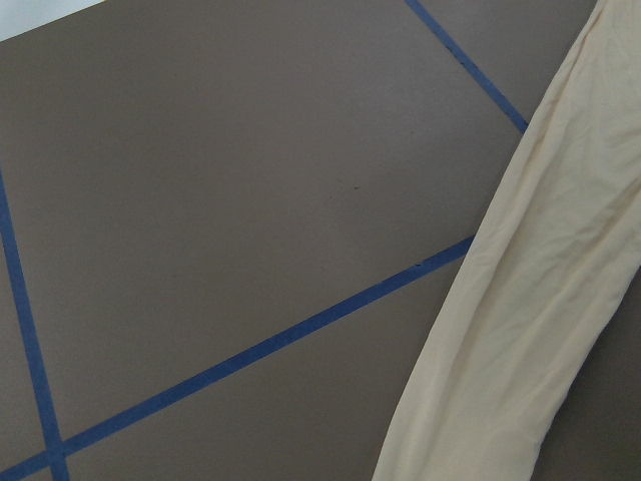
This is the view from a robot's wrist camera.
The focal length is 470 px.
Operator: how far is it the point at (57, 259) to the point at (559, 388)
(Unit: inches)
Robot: Roughly 14.3 in.
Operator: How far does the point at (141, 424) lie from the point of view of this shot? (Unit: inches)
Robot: I'd say 11.8 in.
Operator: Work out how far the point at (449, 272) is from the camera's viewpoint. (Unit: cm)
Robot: The depth is 32.8 cm.
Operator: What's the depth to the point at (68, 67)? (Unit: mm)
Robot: It's 441 mm away.
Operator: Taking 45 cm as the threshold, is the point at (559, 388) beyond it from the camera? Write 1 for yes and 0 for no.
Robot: 0
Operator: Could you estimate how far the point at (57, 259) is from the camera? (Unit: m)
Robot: It's 0.356 m away.
